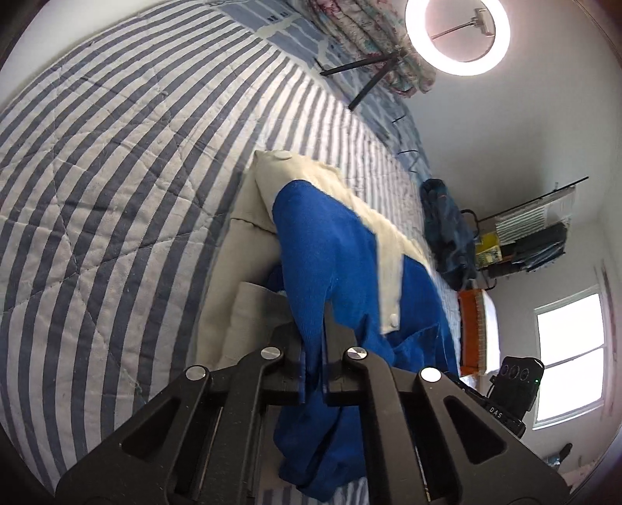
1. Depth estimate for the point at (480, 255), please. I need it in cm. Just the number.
221.2
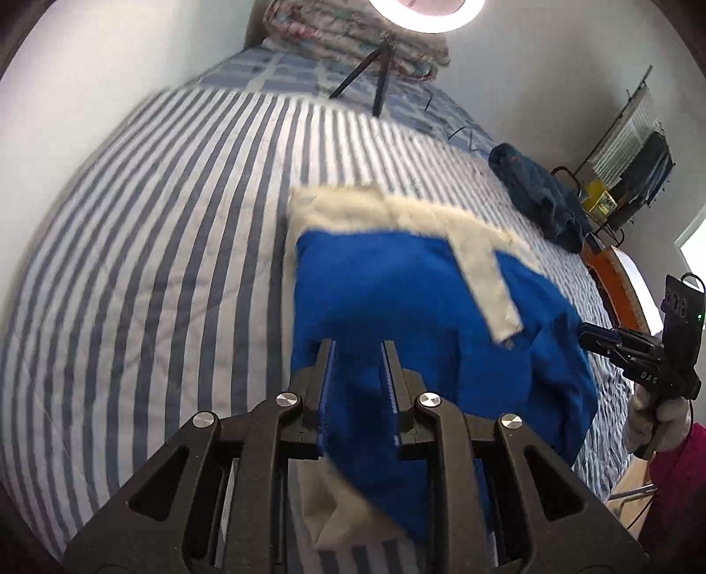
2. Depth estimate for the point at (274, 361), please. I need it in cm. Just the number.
16.7
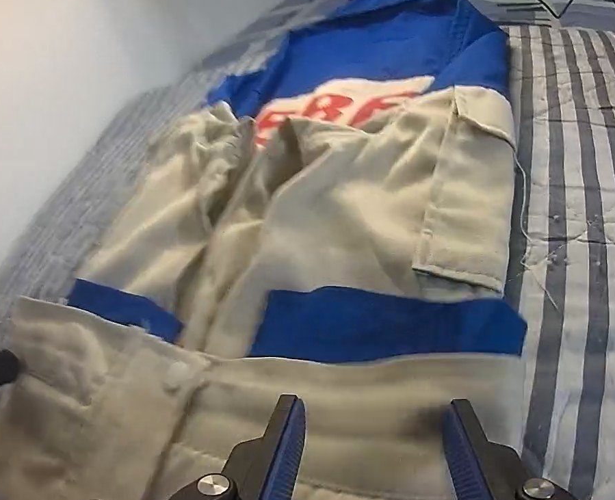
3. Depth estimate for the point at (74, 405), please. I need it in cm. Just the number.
18.9
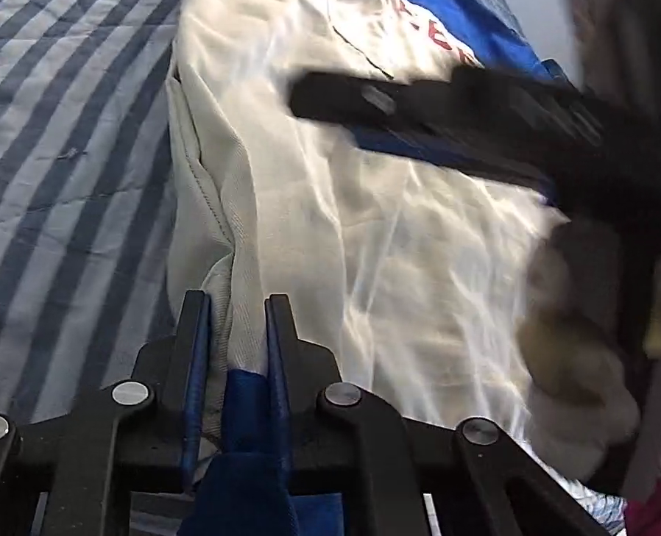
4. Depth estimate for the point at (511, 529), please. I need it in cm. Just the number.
5.4
